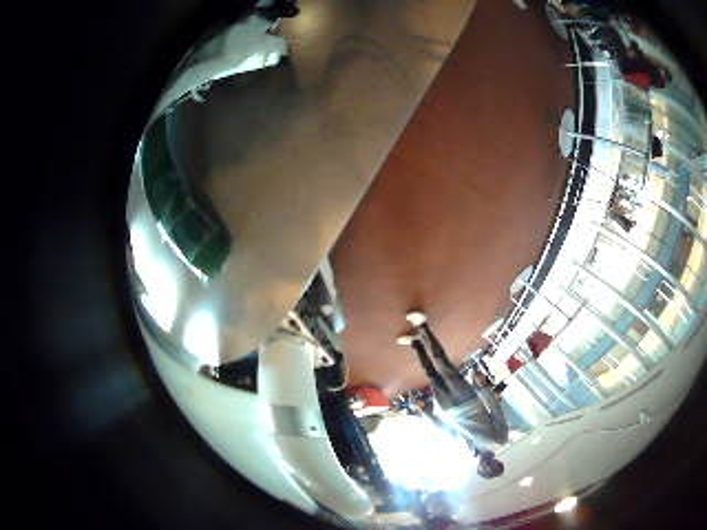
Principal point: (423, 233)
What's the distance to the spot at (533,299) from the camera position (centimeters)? About 272.1 cm.
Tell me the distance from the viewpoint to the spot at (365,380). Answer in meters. 1.767 m or so.
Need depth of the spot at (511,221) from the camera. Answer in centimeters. It's 151.1 cm away.
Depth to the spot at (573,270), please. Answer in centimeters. 227.8 cm from the camera.
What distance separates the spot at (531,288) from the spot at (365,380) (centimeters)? 296.8 cm or so.
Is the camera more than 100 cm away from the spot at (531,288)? Yes.
